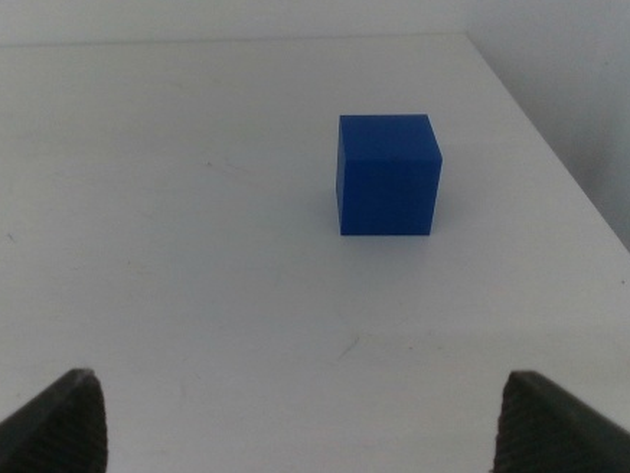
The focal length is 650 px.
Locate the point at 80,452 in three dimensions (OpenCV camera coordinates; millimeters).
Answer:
(-37, 34, 100)

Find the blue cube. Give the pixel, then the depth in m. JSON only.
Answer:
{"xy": [388, 175], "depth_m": 0.350}

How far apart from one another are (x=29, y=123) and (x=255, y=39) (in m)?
0.229

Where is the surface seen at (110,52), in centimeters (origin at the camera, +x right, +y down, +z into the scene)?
(-18.3, -16.4, 57.3)

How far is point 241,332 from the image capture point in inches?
12.32

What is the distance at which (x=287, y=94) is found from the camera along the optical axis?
1.699 ft

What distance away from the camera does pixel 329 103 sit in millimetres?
508

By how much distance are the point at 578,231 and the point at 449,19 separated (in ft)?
0.995

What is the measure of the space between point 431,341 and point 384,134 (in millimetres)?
120

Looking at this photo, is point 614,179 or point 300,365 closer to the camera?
point 300,365

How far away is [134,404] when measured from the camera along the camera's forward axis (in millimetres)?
277

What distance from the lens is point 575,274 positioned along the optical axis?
1.156 feet

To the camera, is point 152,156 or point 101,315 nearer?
point 101,315

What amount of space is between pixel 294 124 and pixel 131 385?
25.1 centimetres

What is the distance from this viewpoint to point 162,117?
0.482 m

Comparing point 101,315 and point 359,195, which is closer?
point 101,315

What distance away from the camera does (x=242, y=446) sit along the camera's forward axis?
0.863ft

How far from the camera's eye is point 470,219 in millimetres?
389
